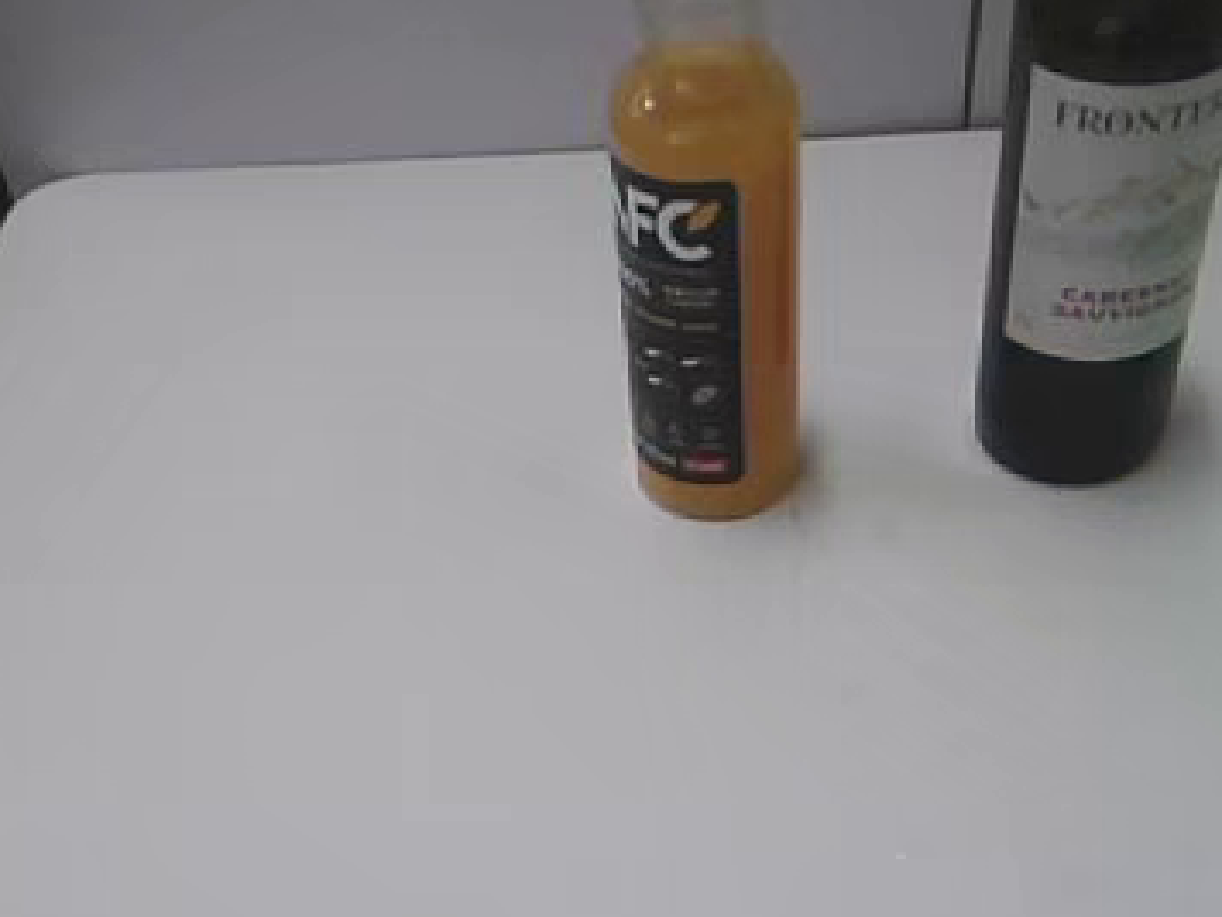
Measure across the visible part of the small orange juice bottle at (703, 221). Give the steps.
Physical size ≈ 4.8 cm
Endpoints: (619, 221), (794, 221)
Size in pixels = 794 − 619 = 175 px
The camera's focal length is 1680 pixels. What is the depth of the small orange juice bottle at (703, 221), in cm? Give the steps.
Distance = focal length × physical size / size in pixels = 1680 × 4.8 / 175 = 46.1 cm
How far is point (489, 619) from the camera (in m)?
0.505
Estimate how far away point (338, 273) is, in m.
0.641
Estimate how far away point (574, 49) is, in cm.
66.2
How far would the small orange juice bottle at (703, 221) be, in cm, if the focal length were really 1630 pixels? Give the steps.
Distance = focal length × physical size / size in pixels = 1630 × 4.8 / 175 = 44.7 cm
